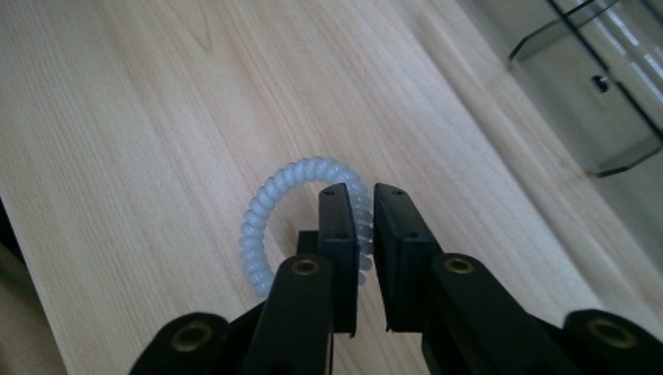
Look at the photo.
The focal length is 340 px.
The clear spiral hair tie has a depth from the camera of 124 millimeters.
